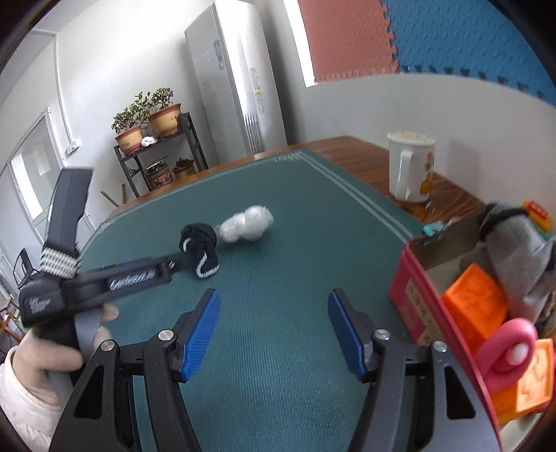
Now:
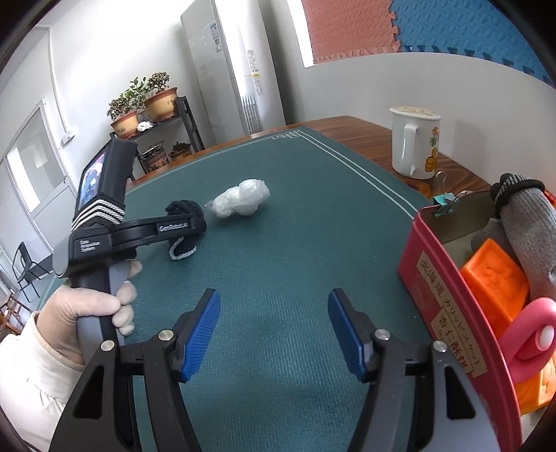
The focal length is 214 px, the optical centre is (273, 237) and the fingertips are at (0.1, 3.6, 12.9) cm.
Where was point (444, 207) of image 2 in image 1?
[431, 237]
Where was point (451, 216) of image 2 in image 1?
[440, 243]
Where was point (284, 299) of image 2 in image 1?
[286, 318]
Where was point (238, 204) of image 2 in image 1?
[245, 231]
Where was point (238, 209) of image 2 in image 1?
[244, 236]
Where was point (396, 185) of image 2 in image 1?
[392, 209]
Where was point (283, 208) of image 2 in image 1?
[285, 233]
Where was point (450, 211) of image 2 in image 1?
[439, 238]
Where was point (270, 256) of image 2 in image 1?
[274, 280]
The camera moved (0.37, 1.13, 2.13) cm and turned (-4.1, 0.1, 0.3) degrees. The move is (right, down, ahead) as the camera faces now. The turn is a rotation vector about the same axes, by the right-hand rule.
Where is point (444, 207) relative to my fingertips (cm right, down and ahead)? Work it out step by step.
Same point in image 1: (431, 237)
Lens distortion: too large to triangulate
Depth: about 12.5 cm
Right of the camera: about 13.2 cm
Down from the camera: about -2.3 cm
Offset = (right, down, depth) - fingertips = (13.2, -2.3, 12.5) - (0.1, 3.6, 12.9) = (13.1, -5.9, -0.4) cm
Would closing now pinch that exact spot? no
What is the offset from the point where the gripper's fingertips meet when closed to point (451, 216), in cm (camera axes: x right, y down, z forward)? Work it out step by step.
Same point in image 1: (440, 243)
Lens distortion: too large to triangulate
Depth: about 13.6 cm
Right of the camera: about 15.4 cm
Down from the camera: about -1.8 cm
Offset = (right, down, depth) - fingertips = (15.4, -1.8, 13.6) - (0.1, 3.6, 12.9) = (15.3, -5.4, 0.7) cm
Would closing now pinch that exact spot? no
